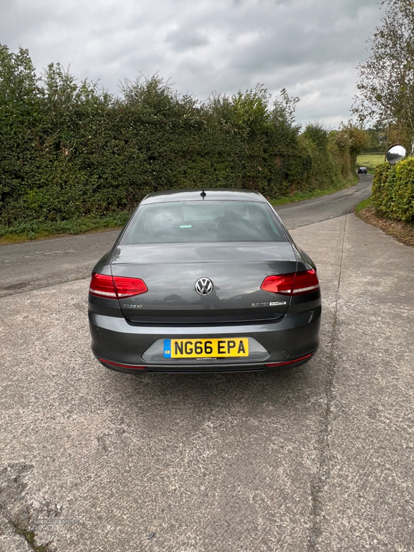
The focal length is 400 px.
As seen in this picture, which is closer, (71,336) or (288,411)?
(288,411)

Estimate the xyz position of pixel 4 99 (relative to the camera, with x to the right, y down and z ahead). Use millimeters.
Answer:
(-5006, -4378, 9752)

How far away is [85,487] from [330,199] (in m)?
25.4

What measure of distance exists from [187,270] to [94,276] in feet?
2.27

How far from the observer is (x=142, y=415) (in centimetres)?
273

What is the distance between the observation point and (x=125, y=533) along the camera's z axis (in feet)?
5.94

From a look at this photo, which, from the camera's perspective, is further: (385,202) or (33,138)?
(385,202)

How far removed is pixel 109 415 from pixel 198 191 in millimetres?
2185

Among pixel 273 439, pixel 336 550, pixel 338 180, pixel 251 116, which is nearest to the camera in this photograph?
pixel 336 550

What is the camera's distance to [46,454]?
233cm

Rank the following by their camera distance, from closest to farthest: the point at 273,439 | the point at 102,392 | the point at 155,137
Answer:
the point at 273,439 → the point at 102,392 → the point at 155,137

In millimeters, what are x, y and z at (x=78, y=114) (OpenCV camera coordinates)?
(-3665, -4615, 11244)

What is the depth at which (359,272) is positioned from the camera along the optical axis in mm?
6813

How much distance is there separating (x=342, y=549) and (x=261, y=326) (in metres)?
1.21

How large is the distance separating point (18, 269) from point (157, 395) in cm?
522

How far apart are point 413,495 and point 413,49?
17866 mm

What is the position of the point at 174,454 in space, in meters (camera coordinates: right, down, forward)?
(-0.19, 1.05, 2.33)

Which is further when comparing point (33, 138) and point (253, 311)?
point (33, 138)

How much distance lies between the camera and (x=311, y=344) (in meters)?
2.74

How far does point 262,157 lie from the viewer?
809 inches

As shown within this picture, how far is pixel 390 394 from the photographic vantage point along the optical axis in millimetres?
2965

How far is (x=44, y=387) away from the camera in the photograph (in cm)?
309

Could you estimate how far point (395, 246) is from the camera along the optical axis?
9244 mm
